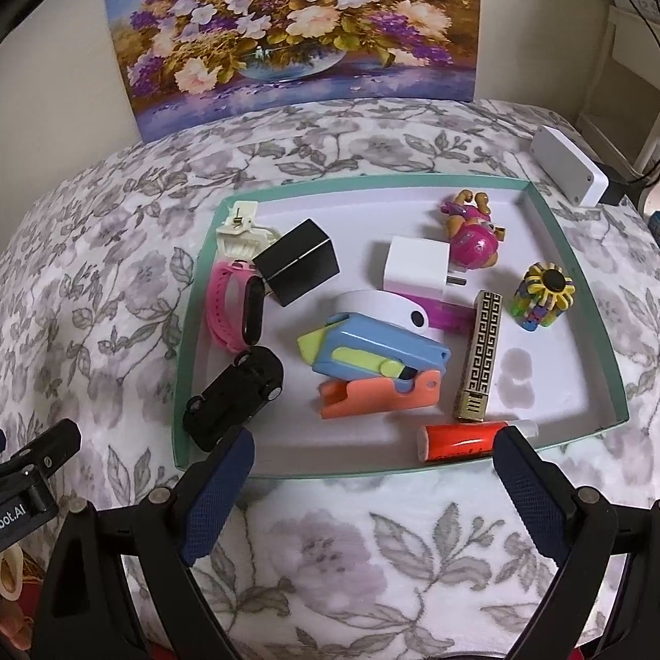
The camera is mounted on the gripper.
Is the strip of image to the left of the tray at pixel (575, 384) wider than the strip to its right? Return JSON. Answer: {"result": "yes"}
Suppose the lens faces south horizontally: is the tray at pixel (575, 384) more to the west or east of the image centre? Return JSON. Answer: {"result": "west"}
